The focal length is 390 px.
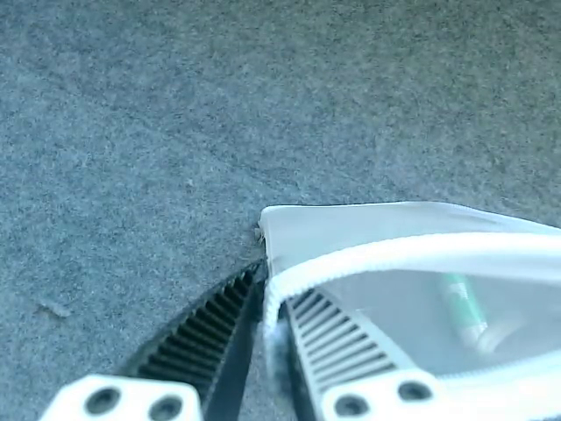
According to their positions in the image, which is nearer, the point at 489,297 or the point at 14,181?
the point at 489,297

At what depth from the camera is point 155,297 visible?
0.954ft

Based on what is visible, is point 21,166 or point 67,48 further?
point 67,48

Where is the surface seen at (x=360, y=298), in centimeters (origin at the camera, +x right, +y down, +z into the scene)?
(5.4, 6.0, 26.7)

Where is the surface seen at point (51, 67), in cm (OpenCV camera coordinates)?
(-20.1, -12.5, 34.8)

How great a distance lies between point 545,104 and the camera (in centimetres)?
32.4

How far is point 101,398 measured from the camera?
0.074m

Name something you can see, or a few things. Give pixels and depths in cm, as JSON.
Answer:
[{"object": "green-tinted pen", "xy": [462, 307], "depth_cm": 26.9}]

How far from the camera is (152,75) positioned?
1.126 ft

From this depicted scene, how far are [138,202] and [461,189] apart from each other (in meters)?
0.251

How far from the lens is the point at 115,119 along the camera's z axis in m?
0.333

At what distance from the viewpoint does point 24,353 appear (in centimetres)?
28.1

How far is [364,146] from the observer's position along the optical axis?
319mm

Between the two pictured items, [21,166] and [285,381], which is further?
[21,166]

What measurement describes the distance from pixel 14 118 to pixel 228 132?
18.3 cm

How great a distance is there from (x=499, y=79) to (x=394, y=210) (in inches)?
5.94

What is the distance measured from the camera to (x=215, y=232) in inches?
11.93

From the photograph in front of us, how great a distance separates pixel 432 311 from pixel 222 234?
0.159 metres
